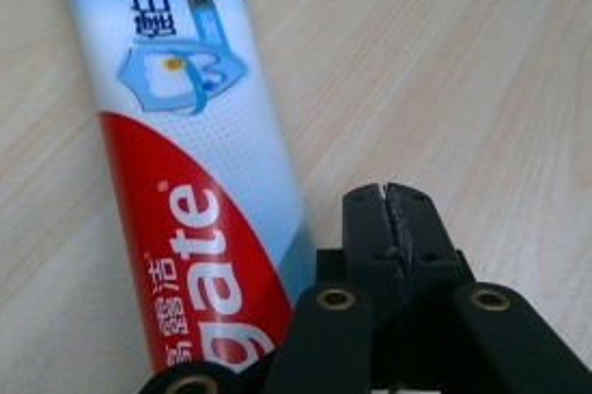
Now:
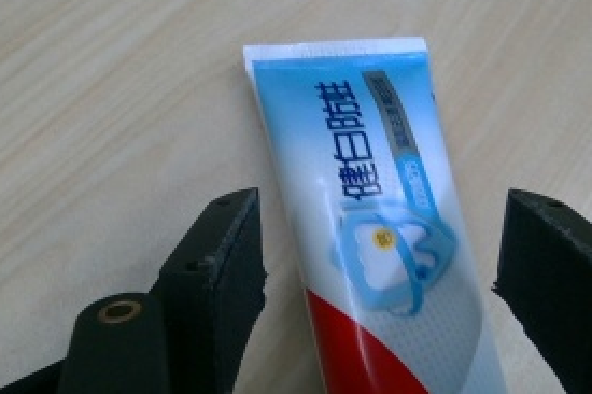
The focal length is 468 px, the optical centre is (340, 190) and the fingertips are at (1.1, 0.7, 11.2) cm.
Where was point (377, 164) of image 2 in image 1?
[174, 15]
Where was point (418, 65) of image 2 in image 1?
out of view
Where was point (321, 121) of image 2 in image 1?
out of view
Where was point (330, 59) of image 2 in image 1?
out of view
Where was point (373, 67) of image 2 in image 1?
out of view
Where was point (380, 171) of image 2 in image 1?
[176, 20]
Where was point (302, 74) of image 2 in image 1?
out of view
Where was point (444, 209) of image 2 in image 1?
[236, 45]
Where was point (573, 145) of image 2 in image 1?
[376, 25]
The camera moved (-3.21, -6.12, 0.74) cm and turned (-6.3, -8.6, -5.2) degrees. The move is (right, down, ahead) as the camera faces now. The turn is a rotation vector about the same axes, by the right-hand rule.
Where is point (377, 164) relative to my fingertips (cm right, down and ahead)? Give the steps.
Same point in image 1: (174, 15)
Lens distortion: small
Corrected for the turn = (174, 15) rotated by (6.3, 8.6, 5.2) degrees = (262, -50)
Parallax in y = -50 − 164 = -214 px
Pixels from centre = -50 − 190 = -240 px
Depth = (focal length × move down − pixels from centre × move ahead) / parallax = (468 × (-6.12) − (-240) × 0.74) / (-214) = (-2864.16 − (-177.6)) / (-214) = -2686.56 / (-214) = 12.6 cm
Right of the camera = (x − centre x) × depth / focal length = (377 − 340) × 12.6 / 468 = 1.0 cm
Down from the camera = (y − centre y) × depth / focal length = (164 − 190) × 12.6 / 468 = -0.7 cm
Offset = (right, down, depth) − fingertips = (1.0, -0.7, 12.6) − (1.1, 0.7, 11.2) = (-0.1, -1.4, 1.4) cm
Would closing now pinch that exact spot? no
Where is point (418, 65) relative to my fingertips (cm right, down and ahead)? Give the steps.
Same point in image 1: out of view, so can't triangulate
Depth ≈ 14.7 cm
Right of the camera = (x − centre x) × depth / focal length = (418 − 340) × 14.7 / 468 = 2.4 cm
Down from the camera = (y − centre y) × depth / focal length = (65 − 190) × 14.7 / 468 = -3.9 cm
Offset = (right, down, depth) − fingertips = (2.4, -3.9, 14.7) − (1.1, 0.7, 11.2) = (1.3, -4.6, 3.5) cm
Would closing now pinch that exact spot? no
